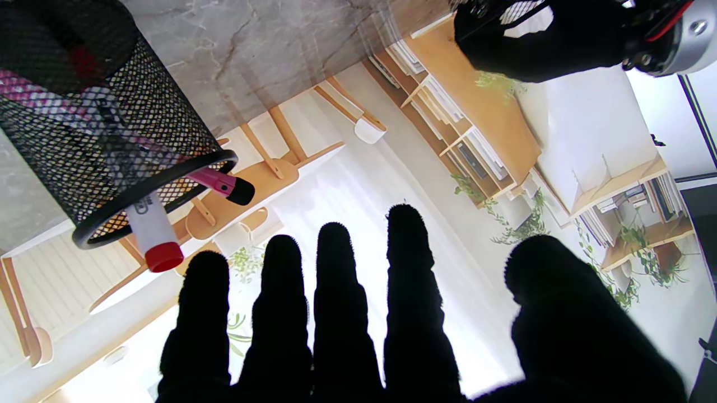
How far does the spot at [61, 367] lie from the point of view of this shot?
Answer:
37.3 centimetres
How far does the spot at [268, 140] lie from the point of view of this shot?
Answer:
47.7 centimetres
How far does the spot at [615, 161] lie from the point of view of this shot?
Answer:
74.0 centimetres
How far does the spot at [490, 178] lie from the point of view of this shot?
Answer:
55.7 centimetres
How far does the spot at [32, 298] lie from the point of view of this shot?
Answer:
38.0 centimetres
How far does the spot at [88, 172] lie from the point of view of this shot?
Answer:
13.6 centimetres
